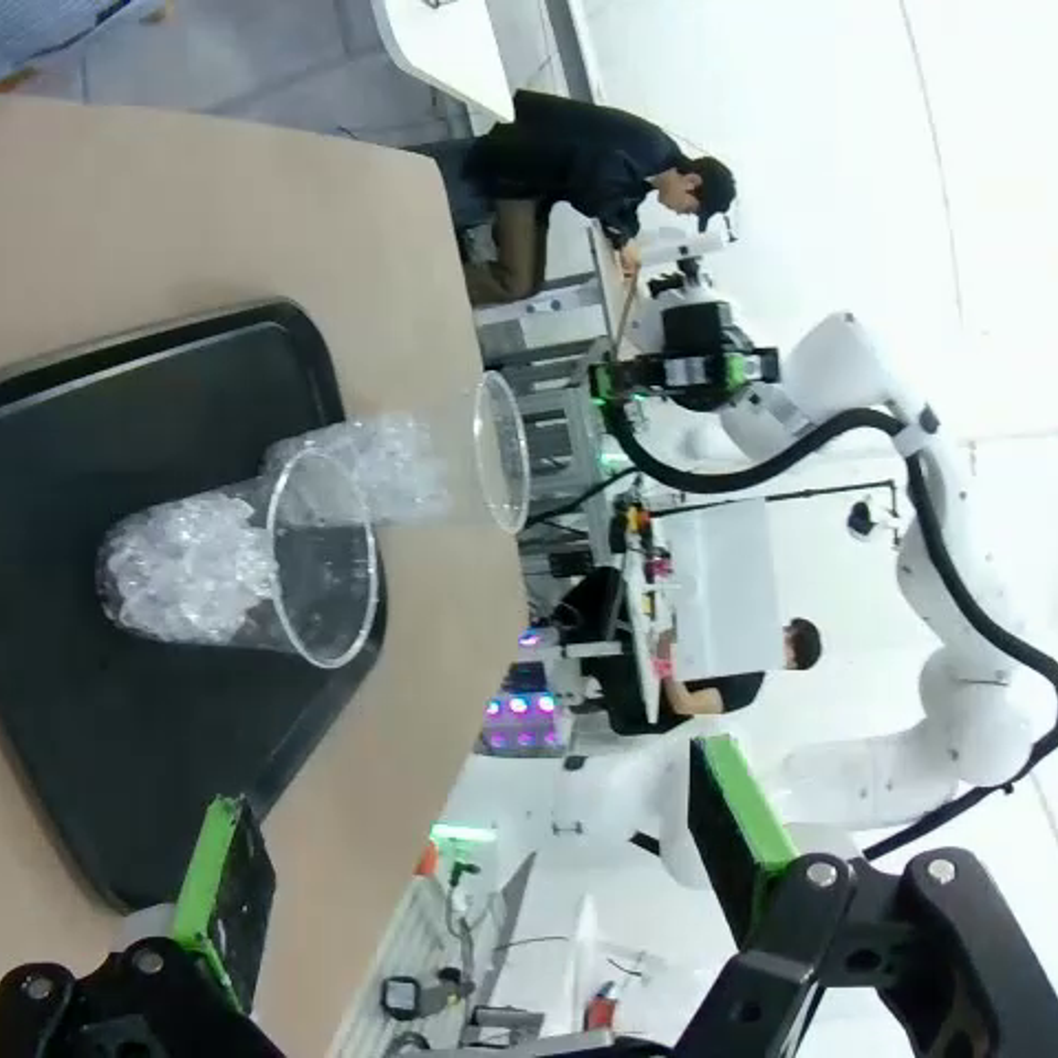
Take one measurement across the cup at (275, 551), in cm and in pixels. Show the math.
True span ≈ 12.4 cm
Opposite edges: (115, 525), (378, 569)
Span in the image = √((378 − 115)² + (569 − 525)²) = 267 px
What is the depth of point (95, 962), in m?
0.309
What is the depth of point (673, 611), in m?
2.734
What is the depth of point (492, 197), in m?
2.279
